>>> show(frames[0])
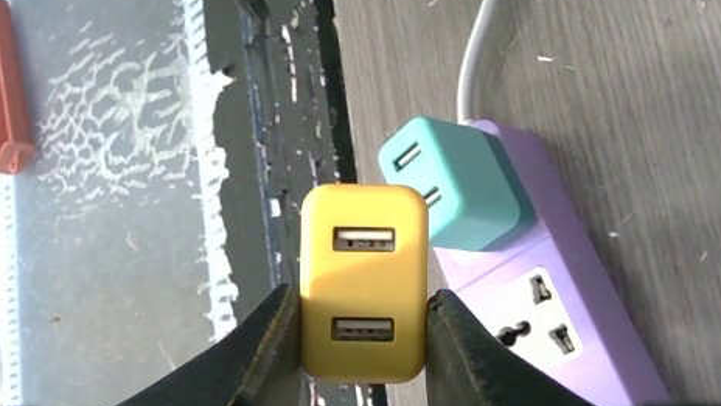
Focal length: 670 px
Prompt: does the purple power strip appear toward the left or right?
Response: Right.

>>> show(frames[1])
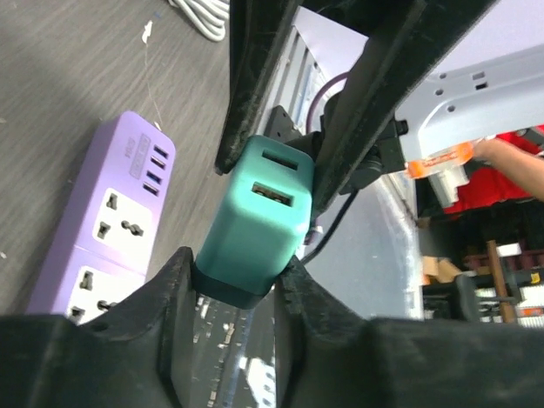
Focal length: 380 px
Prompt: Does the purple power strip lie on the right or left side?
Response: Left.

